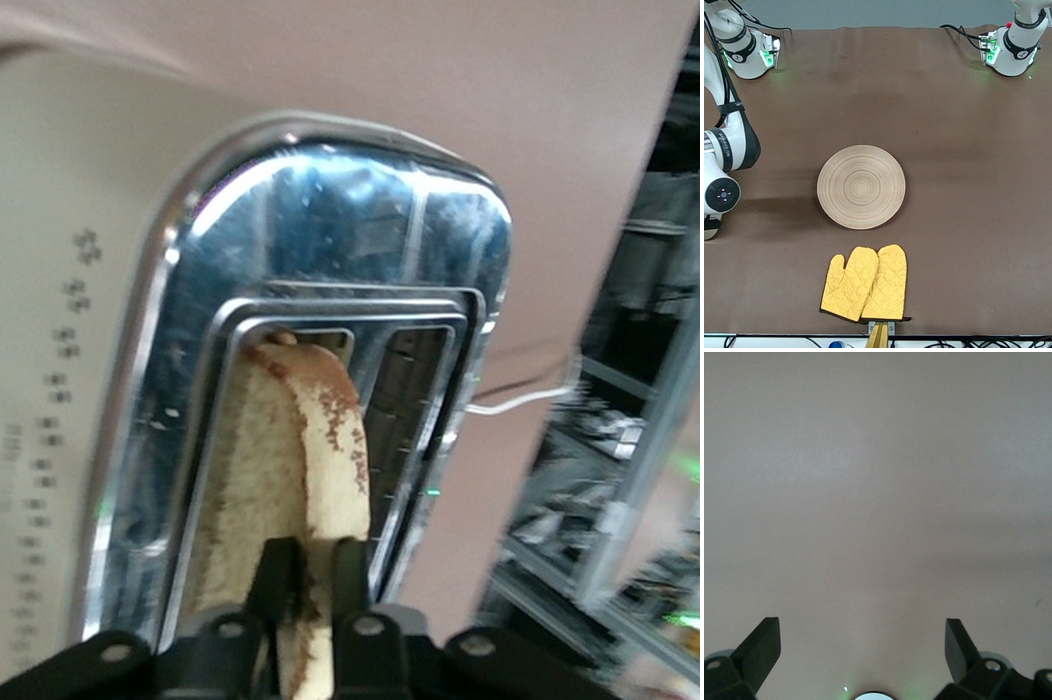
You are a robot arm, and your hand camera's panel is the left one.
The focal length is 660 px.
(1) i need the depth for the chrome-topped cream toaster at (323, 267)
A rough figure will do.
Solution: It's about 0.17 metres away.
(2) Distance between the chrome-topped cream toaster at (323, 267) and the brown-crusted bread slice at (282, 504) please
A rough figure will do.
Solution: I'd say 0.06 metres.
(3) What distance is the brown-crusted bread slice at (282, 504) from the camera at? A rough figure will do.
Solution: The camera is 0.16 metres from the brown-crusted bread slice at (282, 504).
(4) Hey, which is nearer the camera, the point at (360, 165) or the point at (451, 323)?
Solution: Closer: the point at (360, 165)
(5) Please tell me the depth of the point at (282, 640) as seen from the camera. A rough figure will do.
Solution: That's 0.15 metres.
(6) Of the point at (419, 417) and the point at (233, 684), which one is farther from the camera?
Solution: The point at (419, 417) is the more distant one.
